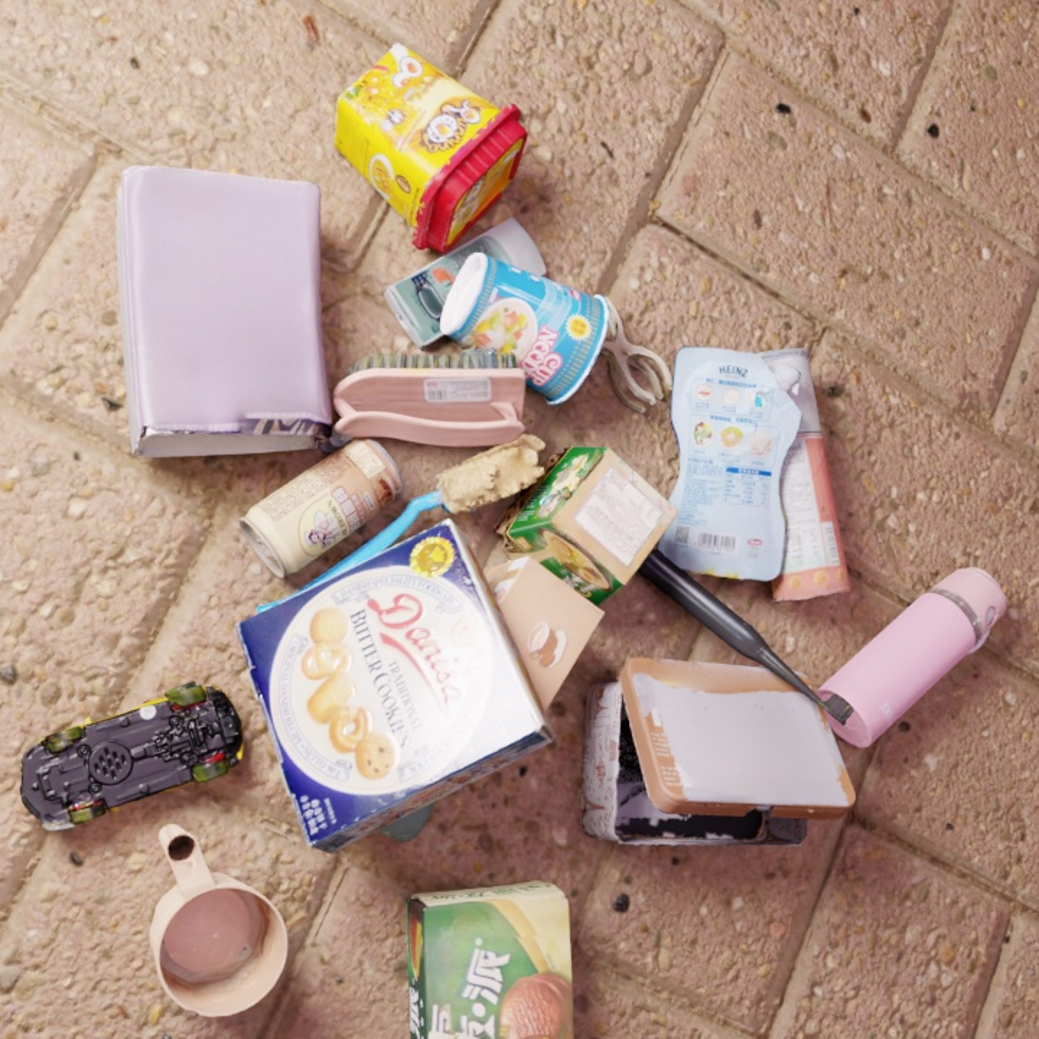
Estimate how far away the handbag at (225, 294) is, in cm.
97.4
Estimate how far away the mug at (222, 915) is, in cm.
91.3
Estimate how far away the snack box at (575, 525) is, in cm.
106.0
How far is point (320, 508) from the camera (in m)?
0.974
